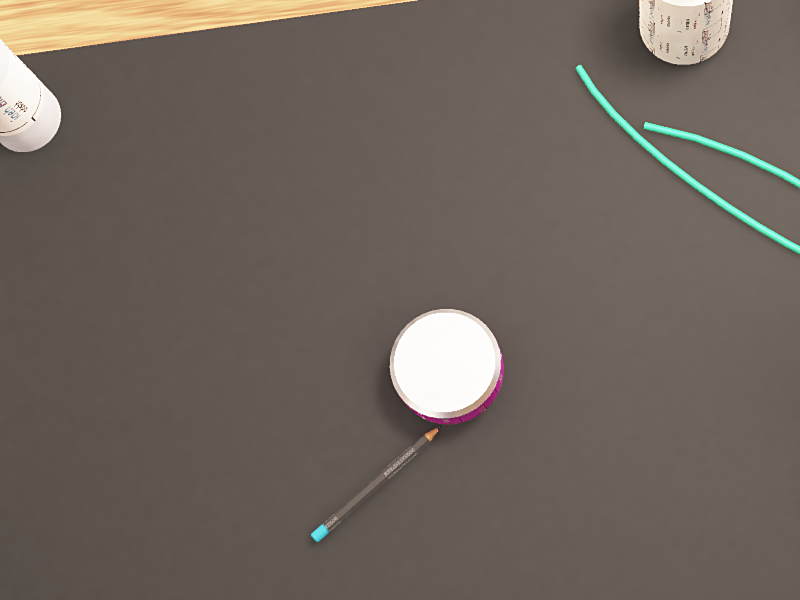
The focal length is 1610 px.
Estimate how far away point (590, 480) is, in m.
1.21
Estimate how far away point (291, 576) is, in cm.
122.7
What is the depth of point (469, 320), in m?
1.22
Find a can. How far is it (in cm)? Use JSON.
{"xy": [447, 366], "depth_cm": 121.4}
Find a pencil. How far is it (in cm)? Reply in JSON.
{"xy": [373, 485], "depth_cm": 122.7}
